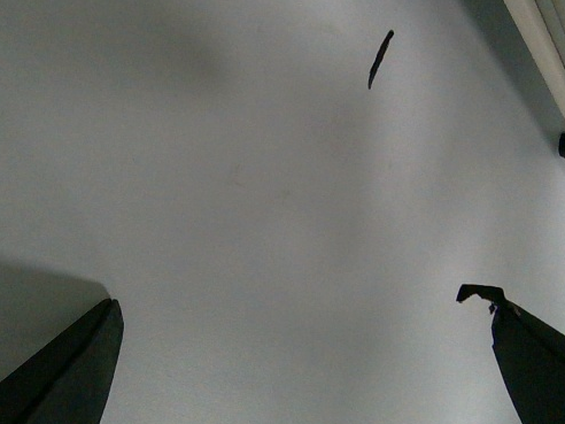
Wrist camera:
Prompt: i need the depth for the smooth matt white table located at (233,212)
Round it.
Response: About 12 cm from the camera.

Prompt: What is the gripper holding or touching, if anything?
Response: Nothing that can be seen.

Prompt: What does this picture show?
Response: It shows a mostly bare, pale grey-white surface with a short, thin black mark on it and dark gripper fingers at the lower corners.

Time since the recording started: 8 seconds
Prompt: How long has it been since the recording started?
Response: It has been 8 seconds.

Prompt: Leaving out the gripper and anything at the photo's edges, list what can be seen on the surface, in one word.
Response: Mark

